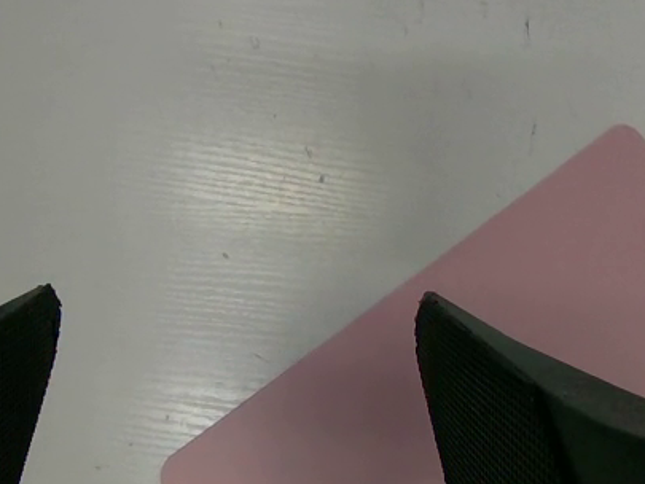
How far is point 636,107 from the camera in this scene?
0.33 metres

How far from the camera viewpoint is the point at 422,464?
329 millimetres

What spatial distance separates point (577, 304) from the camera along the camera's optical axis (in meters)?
0.33

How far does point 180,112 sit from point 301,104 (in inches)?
2.58

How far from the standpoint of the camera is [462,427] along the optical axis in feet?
0.39

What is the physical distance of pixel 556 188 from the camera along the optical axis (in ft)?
1.08

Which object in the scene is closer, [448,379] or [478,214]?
[448,379]

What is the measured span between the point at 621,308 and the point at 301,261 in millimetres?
163

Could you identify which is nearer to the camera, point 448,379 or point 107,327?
point 448,379

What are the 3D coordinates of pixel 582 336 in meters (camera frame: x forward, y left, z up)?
(0.330, -0.130, -0.048)

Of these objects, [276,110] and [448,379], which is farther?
[276,110]

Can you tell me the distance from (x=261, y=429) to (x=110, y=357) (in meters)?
0.09

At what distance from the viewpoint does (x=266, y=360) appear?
12.97 inches

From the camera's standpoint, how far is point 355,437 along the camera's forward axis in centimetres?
32.9

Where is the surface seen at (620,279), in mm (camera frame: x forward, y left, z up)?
(330, -149, -19)

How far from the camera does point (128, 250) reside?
33.0cm

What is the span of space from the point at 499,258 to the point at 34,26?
0.927 ft

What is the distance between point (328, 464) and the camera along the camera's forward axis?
32.9 centimetres

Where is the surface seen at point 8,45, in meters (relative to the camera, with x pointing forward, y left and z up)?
(0.331, 0.176, 0.111)

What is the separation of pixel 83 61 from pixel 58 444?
212 mm

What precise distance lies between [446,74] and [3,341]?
273 millimetres
